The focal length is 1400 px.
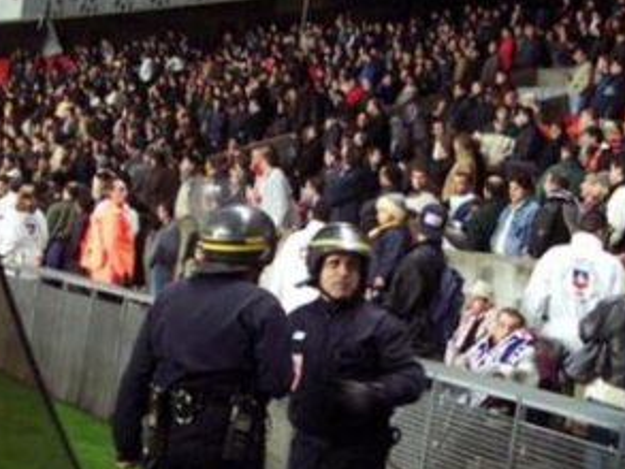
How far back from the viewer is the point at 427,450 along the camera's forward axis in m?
7.45

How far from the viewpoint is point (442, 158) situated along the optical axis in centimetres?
1477

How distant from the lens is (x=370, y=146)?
16053 millimetres

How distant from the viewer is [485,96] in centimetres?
1612

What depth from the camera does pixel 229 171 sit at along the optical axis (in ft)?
54.4

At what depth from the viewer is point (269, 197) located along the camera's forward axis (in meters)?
14.4

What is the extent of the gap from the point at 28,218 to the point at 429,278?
7114mm

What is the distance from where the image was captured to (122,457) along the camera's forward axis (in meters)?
5.67

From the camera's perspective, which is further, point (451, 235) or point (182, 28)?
point (182, 28)

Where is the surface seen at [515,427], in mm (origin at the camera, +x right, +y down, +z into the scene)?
(978, 932, 6748)

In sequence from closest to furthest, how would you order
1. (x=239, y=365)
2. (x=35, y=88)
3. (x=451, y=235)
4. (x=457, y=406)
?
(x=239, y=365), (x=457, y=406), (x=451, y=235), (x=35, y=88)

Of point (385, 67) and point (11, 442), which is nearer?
point (11, 442)

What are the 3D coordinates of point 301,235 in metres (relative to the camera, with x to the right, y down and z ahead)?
(-0.08, 0.01, 10.71)

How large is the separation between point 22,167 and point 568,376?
1523 cm

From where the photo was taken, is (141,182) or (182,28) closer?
(141,182)

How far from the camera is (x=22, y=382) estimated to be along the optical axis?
10.7 ft

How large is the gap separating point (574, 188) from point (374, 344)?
6963 mm

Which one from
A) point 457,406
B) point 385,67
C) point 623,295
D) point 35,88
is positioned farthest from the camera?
point 35,88

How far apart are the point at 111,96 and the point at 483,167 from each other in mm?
13659

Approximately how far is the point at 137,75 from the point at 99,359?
52.6ft

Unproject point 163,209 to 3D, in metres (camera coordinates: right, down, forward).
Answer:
(-1.74, -0.28, 16.43)

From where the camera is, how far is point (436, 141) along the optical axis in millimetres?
15331

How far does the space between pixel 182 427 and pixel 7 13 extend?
102 ft
